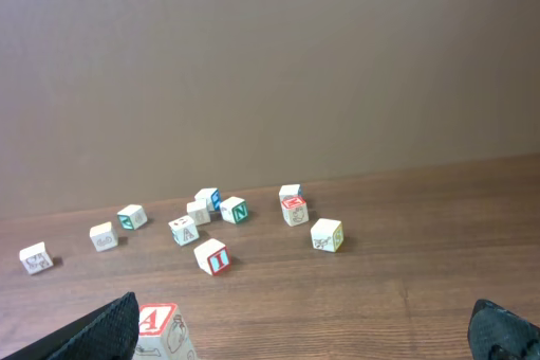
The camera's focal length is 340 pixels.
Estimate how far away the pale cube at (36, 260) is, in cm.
50.3
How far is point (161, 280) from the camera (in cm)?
43.7
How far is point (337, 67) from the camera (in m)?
0.552
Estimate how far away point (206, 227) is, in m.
0.543
